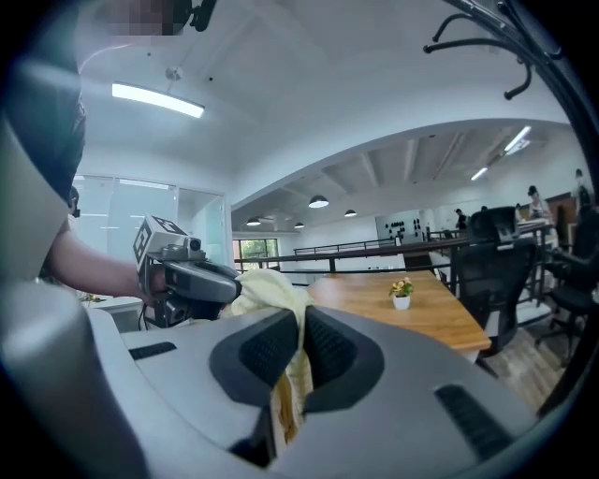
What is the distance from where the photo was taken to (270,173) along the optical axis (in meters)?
2.139

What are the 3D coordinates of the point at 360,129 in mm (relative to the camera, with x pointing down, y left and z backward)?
(-1224, -674, -1314)

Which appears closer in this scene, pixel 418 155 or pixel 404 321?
pixel 404 321

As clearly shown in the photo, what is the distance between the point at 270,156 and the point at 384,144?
1.710m

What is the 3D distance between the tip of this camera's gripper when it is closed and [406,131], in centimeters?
184.6

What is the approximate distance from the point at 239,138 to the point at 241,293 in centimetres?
335.8

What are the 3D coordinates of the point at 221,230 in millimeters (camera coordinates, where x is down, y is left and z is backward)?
(-130, 1675, -2718)

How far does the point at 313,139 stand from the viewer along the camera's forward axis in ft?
5.482

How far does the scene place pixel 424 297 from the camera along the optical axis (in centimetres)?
58.5

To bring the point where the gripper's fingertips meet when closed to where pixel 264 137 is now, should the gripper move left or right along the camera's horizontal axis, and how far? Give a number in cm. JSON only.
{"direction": "left", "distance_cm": 66.8}

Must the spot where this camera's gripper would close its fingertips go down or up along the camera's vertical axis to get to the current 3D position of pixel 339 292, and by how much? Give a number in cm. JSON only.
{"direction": "down", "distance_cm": 33.3}

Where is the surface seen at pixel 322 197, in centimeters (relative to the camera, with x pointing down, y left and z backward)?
(-98.2, -52.4, -346.2)

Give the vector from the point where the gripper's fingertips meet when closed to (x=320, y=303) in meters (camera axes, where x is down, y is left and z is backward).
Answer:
(0.341, -0.119, -0.677)

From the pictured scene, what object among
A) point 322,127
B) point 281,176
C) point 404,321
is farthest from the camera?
point 281,176

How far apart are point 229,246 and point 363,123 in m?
3.025

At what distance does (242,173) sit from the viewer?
102.74 inches

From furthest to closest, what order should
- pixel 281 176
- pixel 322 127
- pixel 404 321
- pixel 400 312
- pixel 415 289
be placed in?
pixel 281 176
pixel 322 127
pixel 415 289
pixel 400 312
pixel 404 321

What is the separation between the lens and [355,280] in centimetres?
113.5

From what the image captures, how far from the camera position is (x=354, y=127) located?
1354 mm

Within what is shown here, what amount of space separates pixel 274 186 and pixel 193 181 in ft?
5.181

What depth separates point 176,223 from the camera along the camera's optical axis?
1.911 m

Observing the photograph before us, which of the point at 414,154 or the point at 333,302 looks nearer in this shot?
the point at 333,302

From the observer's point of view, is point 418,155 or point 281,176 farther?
point 418,155

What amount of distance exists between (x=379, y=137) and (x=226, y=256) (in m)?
3.111

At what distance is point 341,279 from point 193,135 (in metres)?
3.407

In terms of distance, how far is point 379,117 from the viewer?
1.180m

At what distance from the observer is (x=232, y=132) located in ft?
7.255
